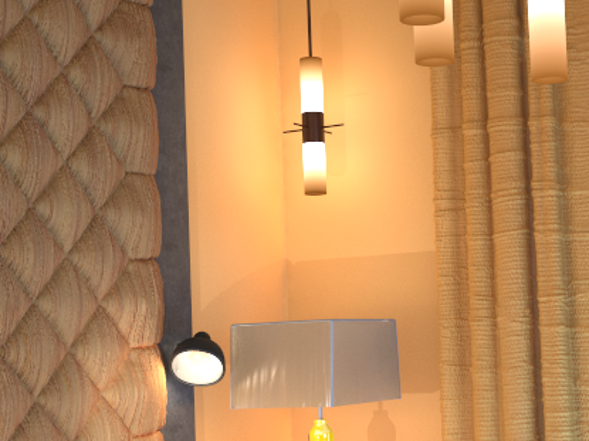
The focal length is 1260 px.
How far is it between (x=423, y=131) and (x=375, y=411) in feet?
3.67

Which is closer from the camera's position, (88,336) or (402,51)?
(88,336)

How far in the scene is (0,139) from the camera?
12.6 feet

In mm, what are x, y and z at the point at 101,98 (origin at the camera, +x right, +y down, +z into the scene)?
(-618, -393, 4203)

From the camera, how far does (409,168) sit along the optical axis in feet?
16.2

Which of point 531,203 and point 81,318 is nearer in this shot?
point 81,318

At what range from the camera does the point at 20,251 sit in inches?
151

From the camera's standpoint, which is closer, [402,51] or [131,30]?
[131,30]

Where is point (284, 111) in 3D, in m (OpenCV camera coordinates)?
(-0.04, -0.45, 5.26)

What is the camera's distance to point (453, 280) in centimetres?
459

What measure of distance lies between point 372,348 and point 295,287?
0.75 meters

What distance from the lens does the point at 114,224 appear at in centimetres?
422

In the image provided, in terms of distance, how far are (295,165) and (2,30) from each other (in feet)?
5.36

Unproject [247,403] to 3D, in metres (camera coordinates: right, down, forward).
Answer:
(-0.16, 0.64, 4.41)

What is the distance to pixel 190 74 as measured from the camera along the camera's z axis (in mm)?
4775

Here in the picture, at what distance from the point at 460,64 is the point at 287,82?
867mm

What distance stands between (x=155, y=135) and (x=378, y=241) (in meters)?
1.05

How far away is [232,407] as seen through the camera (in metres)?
4.45

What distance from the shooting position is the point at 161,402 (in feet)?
14.1

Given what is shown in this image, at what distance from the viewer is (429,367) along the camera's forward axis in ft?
15.8

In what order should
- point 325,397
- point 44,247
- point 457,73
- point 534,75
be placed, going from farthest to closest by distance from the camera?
1. point 457,73
2. point 325,397
3. point 44,247
4. point 534,75

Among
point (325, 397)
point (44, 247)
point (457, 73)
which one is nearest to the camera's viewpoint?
point (44, 247)

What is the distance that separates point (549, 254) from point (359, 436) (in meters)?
1.15
